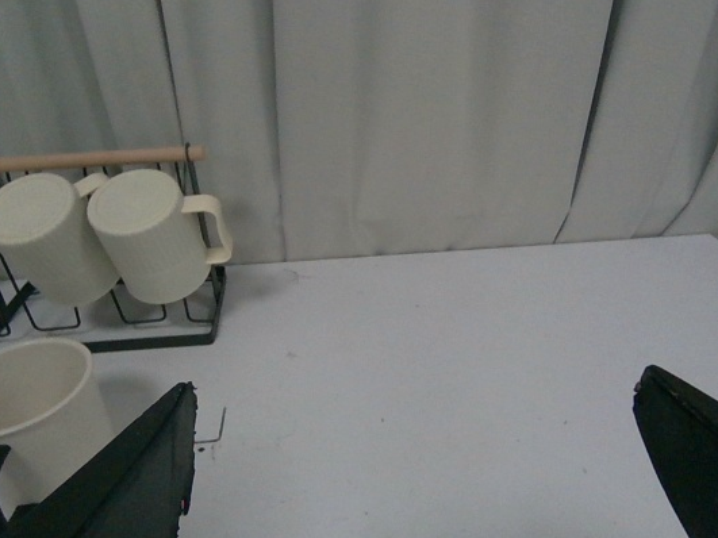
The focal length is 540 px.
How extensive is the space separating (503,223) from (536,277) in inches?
3.07

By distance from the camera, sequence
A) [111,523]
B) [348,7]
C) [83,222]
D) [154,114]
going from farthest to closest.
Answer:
[154,114] → [348,7] → [83,222] → [111,523]

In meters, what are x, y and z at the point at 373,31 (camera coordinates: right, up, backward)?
(0.014, 0.219, -0.493)

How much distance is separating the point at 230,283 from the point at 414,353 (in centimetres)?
23.8

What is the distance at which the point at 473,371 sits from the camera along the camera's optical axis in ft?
1.61

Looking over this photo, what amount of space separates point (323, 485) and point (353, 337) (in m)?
0.17

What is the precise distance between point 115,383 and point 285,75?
1.060 feet

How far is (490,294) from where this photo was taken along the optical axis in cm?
59.8

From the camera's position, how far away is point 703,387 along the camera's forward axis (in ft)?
1.54

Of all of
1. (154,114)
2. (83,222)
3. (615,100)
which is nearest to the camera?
(83,222)

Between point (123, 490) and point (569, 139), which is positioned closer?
point (123, 490)

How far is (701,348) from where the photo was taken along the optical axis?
0.51 metres

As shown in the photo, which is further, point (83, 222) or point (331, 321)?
point (331, 321)

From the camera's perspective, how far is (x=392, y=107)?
0.54 meters

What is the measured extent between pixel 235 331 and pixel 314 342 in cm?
8.2

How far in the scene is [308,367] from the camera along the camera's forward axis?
0.50m

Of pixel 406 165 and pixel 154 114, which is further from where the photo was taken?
pixel 406 165

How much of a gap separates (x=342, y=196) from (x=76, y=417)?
1.150 ft

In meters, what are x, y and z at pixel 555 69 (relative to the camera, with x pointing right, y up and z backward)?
(0.194, 0.198, -0.532)

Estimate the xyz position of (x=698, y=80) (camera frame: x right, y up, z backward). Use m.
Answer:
(0.353, 0.197, -0.560)

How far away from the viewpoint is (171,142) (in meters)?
0.54

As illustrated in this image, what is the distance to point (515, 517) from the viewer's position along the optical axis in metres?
0.36

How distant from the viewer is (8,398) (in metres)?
0.39
